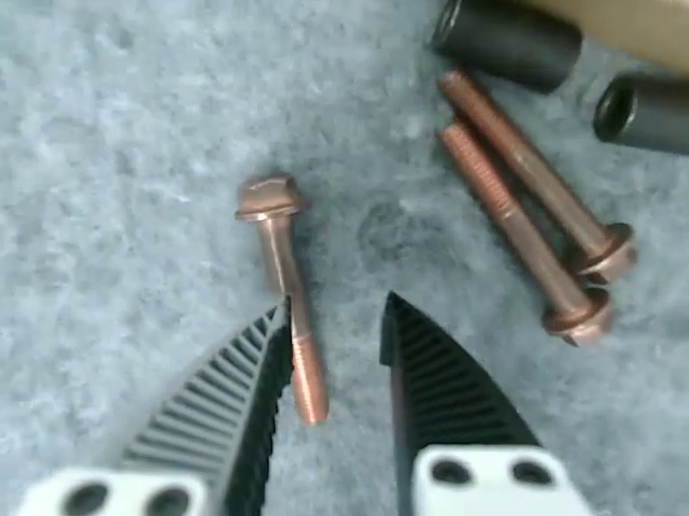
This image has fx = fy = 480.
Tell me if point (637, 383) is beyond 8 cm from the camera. Yes
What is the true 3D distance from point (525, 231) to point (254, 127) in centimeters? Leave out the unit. 8.2
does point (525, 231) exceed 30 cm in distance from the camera No
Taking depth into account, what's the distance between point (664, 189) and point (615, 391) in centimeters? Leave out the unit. 6.2
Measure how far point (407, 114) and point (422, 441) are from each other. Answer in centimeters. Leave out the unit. 9.0
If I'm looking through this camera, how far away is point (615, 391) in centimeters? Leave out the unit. 15.0
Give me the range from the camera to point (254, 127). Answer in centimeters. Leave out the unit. 13.8
